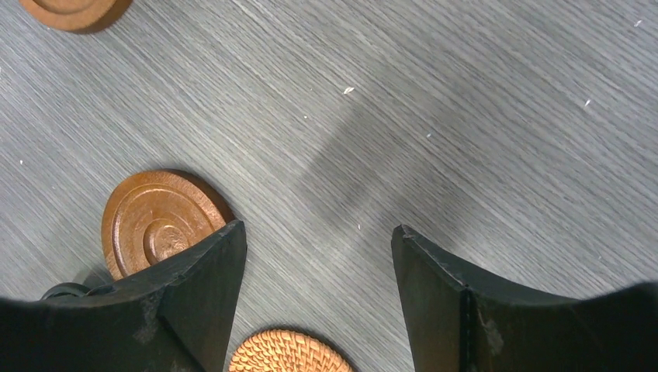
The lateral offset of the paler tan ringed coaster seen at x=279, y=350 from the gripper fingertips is 2.6 centimetres left.
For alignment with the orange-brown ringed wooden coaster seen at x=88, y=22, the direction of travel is left.
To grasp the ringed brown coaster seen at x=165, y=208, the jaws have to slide left.
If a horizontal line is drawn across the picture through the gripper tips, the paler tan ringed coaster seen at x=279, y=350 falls below it.
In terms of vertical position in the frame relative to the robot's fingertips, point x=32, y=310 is further down.
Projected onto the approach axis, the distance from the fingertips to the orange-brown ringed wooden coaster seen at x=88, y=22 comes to 13.5 centimetres.
